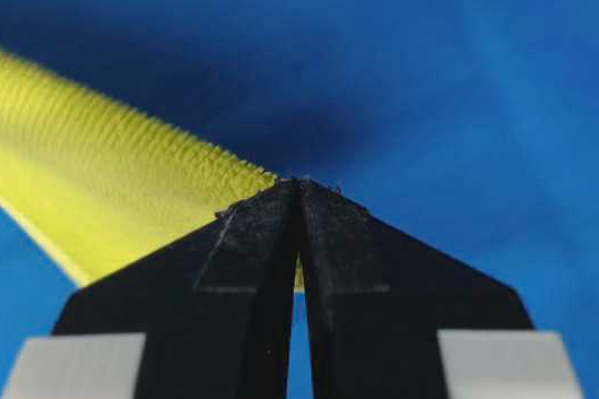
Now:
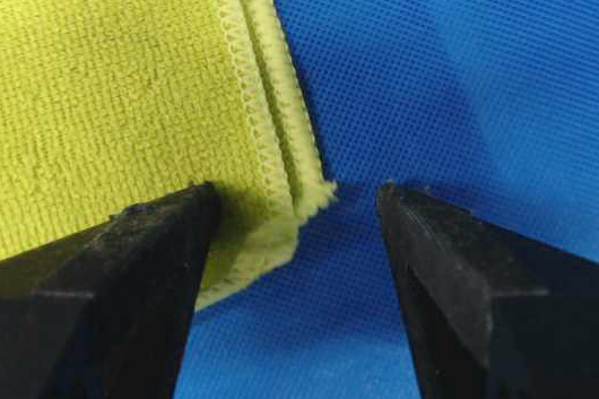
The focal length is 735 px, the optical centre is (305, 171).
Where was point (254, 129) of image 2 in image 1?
moved
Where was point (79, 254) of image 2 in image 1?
on the gripper
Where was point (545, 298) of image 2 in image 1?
on the gripper
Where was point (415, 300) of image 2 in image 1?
on the gripper
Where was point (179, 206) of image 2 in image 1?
on the gripper
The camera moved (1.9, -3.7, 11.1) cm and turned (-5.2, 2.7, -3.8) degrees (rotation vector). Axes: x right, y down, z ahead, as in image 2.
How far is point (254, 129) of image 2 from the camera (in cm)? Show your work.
Match in image 1: it moved, so can't triangulate
Depth ≈ 15.7 cm
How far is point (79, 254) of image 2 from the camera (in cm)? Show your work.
Match in image 1: it moves with the camera, so can't triangulate
Depth ≈ 10.2 cm
